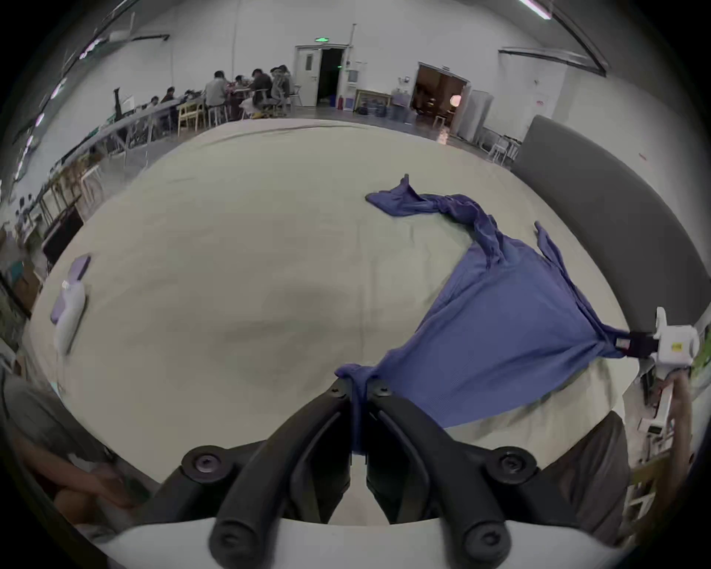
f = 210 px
Question: Measure how far the point at x=276, y=278 and the point at x=417, y=255 are from each other. In m, please. Format: JSON
Answer: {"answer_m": 0.21}

Question: How much is the distance from the point at x=494, y=137 to the point at x=249, y=350? In m, please. Format: JSON
Answer: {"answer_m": 7.62}

Question: I need to know which of the point at x=323, y=118 and the point at x=280, y=365 is farther from the camera. Format: JSON
Answer: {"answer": "point at x=323, y=118"}

Question: From this vantage point, how far off is the point at x=276, y=278? In m, please. Format: JSON
Answer: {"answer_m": 0.25}

